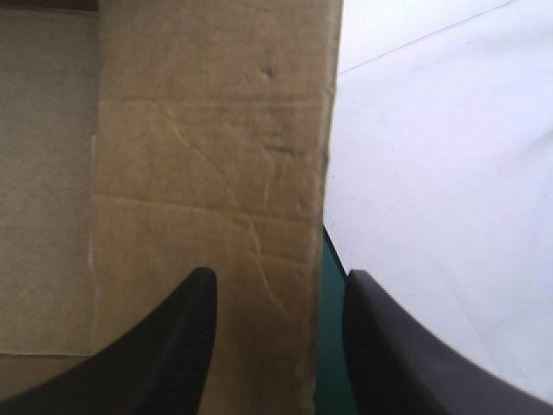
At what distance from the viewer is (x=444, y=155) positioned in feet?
0.84

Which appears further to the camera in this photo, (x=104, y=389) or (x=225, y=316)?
(x=225, y=316)

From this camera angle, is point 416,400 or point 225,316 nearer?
point 416,400

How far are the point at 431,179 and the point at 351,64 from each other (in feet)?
0.27

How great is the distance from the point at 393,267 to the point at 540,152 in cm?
11.2

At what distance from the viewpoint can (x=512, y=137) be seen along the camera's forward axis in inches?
10.18

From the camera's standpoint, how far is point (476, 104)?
0.846 feet

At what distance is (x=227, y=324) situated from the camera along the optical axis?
136 millimetres

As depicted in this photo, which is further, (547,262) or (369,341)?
(547,262)

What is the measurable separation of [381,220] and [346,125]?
61 mm

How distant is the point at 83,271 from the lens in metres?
0.23

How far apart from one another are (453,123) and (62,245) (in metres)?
0.23

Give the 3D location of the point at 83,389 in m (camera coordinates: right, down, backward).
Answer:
(-0.029, 0.030, -0.064)

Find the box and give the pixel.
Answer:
[217,130]

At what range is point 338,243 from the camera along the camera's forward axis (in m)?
0.25

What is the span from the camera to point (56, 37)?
0.23 metres

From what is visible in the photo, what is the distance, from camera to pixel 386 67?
10.04 inches

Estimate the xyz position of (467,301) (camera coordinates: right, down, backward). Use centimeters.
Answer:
(11.5, 6.8, -25.8)
